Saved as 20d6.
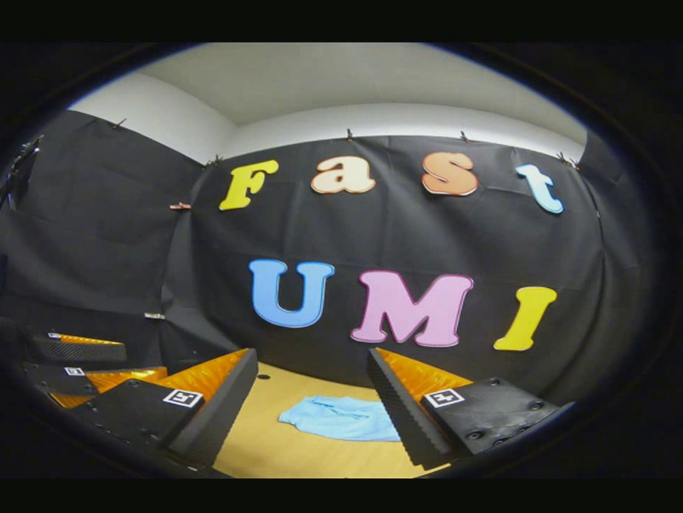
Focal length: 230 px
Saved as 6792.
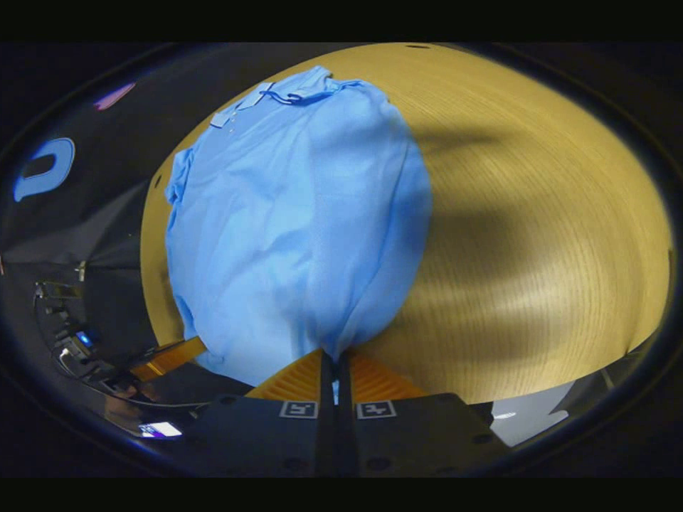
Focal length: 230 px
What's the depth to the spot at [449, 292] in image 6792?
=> Estimated at 133 mm.
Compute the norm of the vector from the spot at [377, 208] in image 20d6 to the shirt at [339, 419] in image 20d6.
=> About 838 mm, straight-line.
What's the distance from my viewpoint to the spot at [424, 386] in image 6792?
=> 128 mm.
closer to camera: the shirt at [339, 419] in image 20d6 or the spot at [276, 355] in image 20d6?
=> It looks like the shirt at [339, 419] in image 20d6 is nearer.
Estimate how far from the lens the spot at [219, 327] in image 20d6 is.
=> 767 mm, roughly.
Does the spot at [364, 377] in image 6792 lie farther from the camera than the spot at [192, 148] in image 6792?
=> No
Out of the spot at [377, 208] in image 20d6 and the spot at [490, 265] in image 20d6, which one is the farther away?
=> Looks like the spot at [377, 208] in image 20d6.
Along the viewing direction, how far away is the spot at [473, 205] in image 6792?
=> It's about 131 mm away.
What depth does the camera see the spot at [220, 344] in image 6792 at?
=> It's roughly 213 mm from the lens.
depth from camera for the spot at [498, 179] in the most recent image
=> Around 123 mm.
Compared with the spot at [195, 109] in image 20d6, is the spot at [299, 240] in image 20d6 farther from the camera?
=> No
